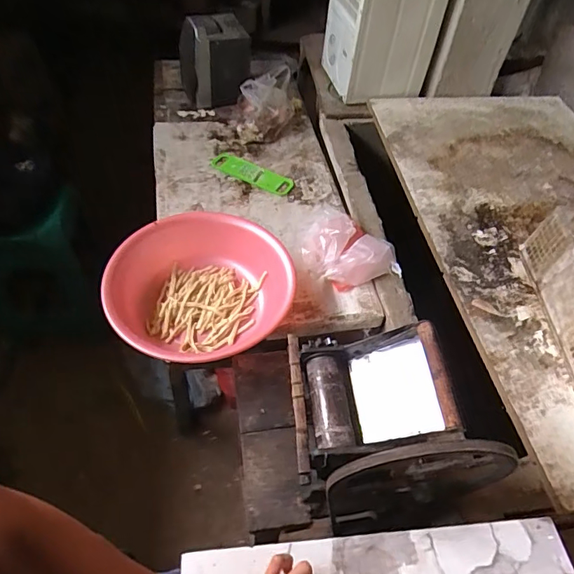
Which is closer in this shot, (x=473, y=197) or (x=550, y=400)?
(x=550, y=400)

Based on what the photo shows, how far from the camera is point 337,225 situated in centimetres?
124.7

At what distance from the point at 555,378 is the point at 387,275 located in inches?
17.38

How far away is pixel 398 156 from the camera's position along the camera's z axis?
59.56 inches

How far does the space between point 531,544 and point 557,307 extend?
639 mm

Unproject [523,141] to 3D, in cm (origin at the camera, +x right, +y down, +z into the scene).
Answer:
(81.3, -50.1, 159.2)

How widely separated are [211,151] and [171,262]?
0.555m

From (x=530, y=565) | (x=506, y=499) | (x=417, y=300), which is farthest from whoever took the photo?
(x=417, y=300)

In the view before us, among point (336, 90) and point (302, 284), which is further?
point (336, 90)

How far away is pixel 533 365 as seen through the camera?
1.031 meters

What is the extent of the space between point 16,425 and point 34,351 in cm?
23.9

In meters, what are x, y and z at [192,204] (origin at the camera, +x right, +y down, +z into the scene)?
(-0.277, -0.244, 1.357)

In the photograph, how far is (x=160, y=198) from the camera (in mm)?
1363

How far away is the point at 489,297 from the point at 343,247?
0.386 m

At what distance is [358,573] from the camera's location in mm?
569

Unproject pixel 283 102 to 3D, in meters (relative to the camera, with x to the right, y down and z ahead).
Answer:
(-0.013, -0.612, 1.536)

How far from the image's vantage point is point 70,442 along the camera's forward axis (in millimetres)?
1481

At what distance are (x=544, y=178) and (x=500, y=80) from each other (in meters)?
0.689

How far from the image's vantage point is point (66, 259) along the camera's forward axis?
4.695 ft

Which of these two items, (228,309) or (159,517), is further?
(159,517)

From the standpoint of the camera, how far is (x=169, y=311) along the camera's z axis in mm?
1074

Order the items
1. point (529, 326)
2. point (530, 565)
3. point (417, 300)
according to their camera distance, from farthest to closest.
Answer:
point (417, 300), point (529, 326), point (530, 565)

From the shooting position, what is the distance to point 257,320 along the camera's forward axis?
1102 millimetres
